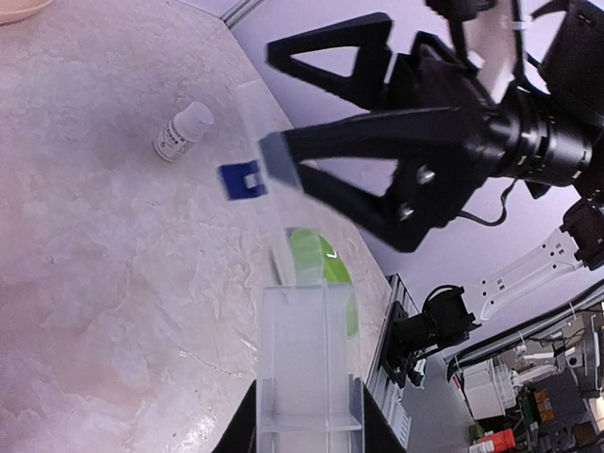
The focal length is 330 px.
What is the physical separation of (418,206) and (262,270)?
248 mm

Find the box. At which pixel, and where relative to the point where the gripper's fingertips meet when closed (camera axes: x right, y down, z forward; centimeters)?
[308, 359], offset (0.0, -1.7, -1.3)

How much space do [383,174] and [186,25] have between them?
0.494 metres

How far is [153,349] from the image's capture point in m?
0.202

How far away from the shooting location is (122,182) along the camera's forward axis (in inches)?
9.69

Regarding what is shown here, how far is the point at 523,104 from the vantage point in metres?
0.147

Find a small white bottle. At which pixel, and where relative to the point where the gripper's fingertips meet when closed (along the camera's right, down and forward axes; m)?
[184, 130], offset (-0.109, -0.138, 0.187)

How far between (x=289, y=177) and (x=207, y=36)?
556mm

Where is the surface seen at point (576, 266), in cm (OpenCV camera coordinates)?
(41.2, 6.0, 38.3)

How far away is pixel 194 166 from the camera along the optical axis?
339 mm

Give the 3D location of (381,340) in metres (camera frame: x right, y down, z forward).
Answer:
(0.128, 0.184, 0.512)

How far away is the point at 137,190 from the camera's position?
0.842ft

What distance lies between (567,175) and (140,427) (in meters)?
0.315

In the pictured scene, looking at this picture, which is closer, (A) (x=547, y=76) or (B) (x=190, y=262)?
(A) (x=547, y=76)

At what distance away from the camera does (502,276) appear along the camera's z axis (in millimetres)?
457

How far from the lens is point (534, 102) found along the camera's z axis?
152mm

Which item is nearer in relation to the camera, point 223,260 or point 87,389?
point 87,389

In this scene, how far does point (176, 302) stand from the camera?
24.0 cm

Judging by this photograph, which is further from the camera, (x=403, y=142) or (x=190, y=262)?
(x=190, y=262)

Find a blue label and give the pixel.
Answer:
(242, 179)
